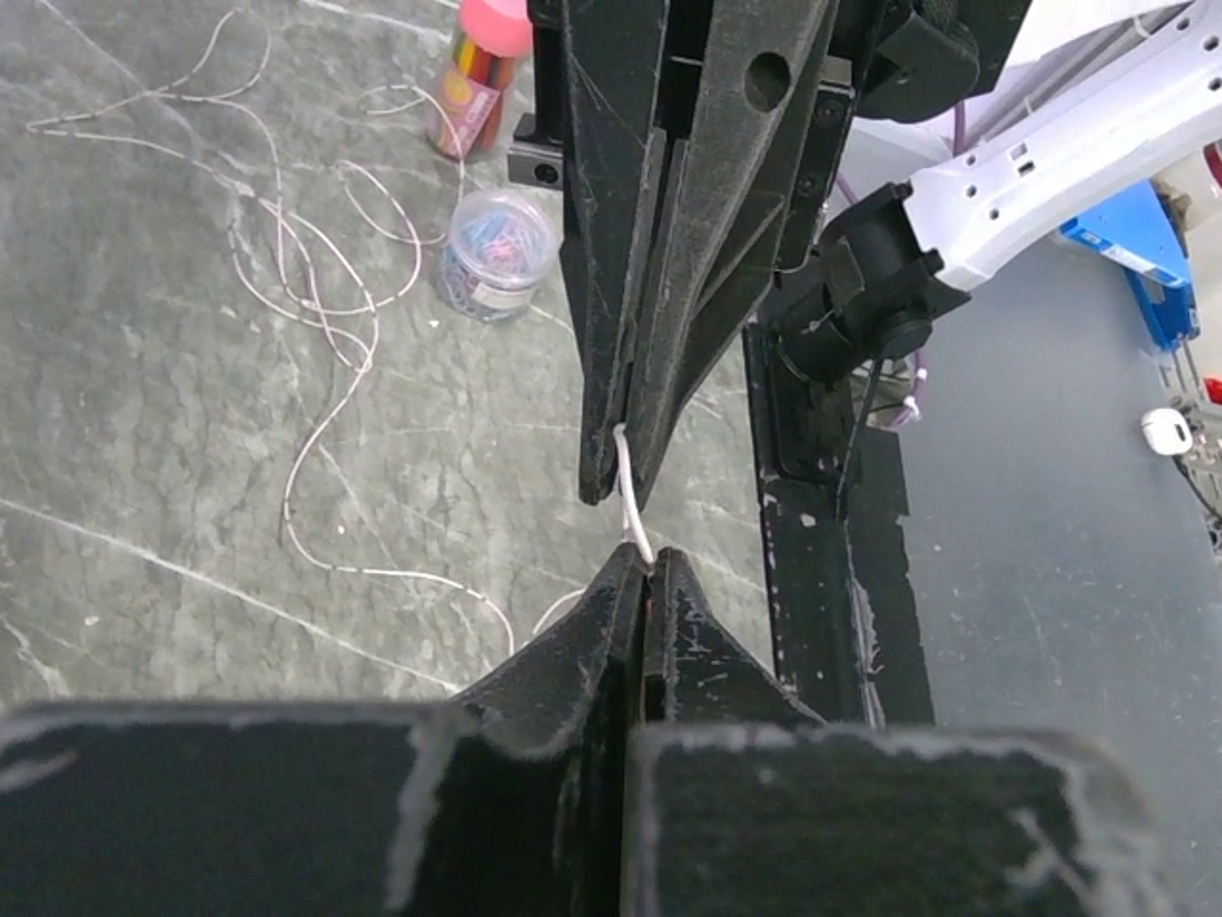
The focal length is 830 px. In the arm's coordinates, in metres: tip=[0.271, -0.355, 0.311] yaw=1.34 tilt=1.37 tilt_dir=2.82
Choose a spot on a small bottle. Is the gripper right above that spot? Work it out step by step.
Small bottle: pixel (489, 37)
Going straight down, the gripper lands at: (402, 747)
Gap right in the picture ≈ -0.028 m, after correcting for the viewing angle (in raw pixels, the point is right of the landing spot)
Gap up in the picture ≈ 0.359 m
Picture right, in the arm's axes = (cos(yaw), sin(yaw)) = (cos(1.34), sin(1.34)) = (0.229, 0.973)
Picture up, in the arm's axes = (-sin(yaw), cos(yaw)) = (-0.973, 0.229)
Move = gap right * picture right + gap up * picture up = -0.028 * (0.229, 0.973) + 0.359 * (-0.973, 0.229) = (-0.356, 0.055) m
Goal = tip + move = (0.271, -0.355) + (-0.356, 0.055) = (-0.085, -0.300) m
Length of the move = sqrt((-0.356)^2 + 0.055^2) = 0.360 m
Lined up (within 0.02 m)? 0.360 >= 0.02, so no
